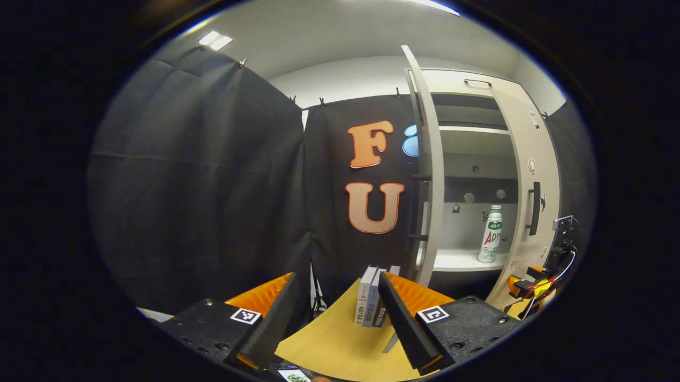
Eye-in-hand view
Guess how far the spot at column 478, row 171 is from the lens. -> About 21.6 in.
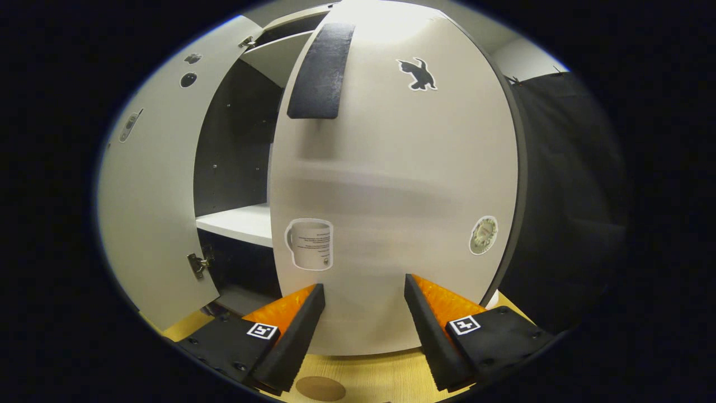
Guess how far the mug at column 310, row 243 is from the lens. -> About 5.6 in.
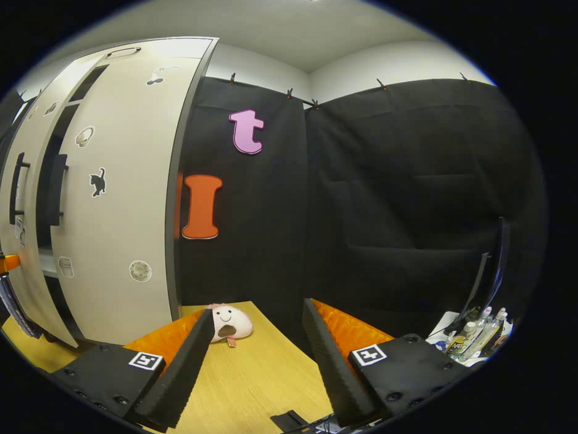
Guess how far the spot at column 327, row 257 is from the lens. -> About 39.2 in.
